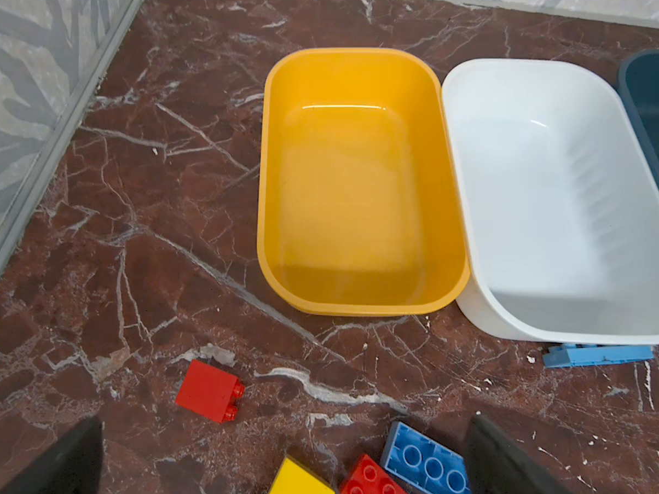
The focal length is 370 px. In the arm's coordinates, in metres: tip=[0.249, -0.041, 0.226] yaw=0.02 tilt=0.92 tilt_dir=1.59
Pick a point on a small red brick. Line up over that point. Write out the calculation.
Small red brick: pixel (209, 390)
Going straight down, the gripper lands at: (278, 431)
Offset right in the image ≈ -0.051 m
Offset up in the image ≈ 0.027 m
Image right, in the arm's axes = (cos(yaw), sin(yaw)) = (cos(0.02), sin(0.02)) = (1.000, 0.020)
Image up, in the arm's axes = (-sin(yaw), cos(yaw)) = (-0.020, 1.000)
Move = offset right × image right + offset up × image up = -0.051 × (1.000, 0.020) + 0.027 × (-0.020, 1.000) = (-0.052, 0.026) m
Target = tip + move = (0.249, -0.041) + (-0.052, 0.026) = (0.197, -0.015) m
Length of the move = √((-0.052)² + 0.026²) = 0.058 m
Lined up before the move (within 0.02 m)? 0.058 ≥ 0.02, so no
